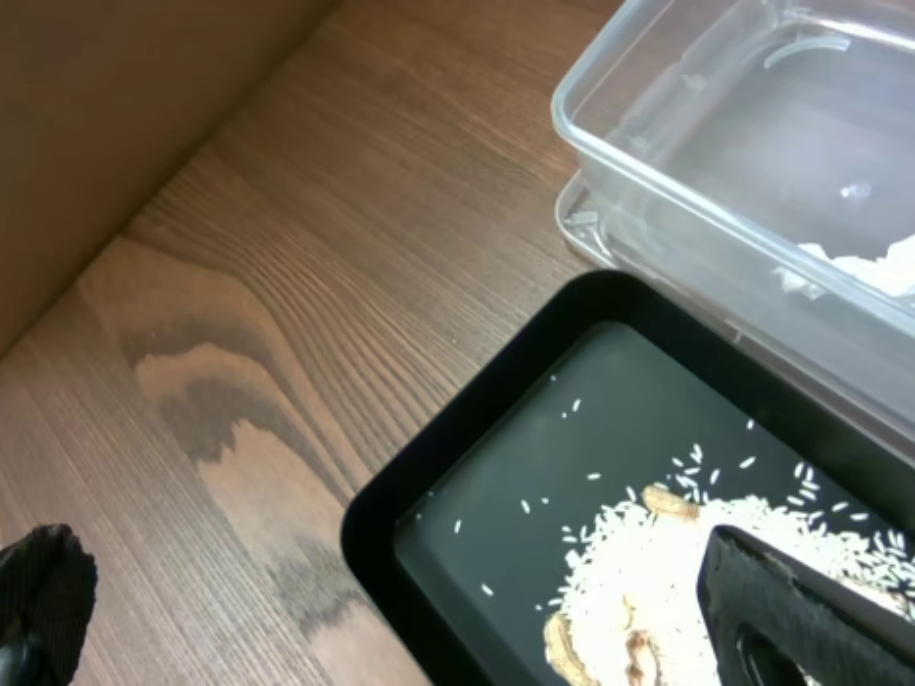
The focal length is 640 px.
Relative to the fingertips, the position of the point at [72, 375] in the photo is higher.
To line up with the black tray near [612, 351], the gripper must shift right.
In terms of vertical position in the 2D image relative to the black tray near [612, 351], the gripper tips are further down.
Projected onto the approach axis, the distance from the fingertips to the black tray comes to 213 millimeters.
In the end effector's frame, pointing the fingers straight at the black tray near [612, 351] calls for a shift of 109 millimeters to the right and 76 millimeters down.
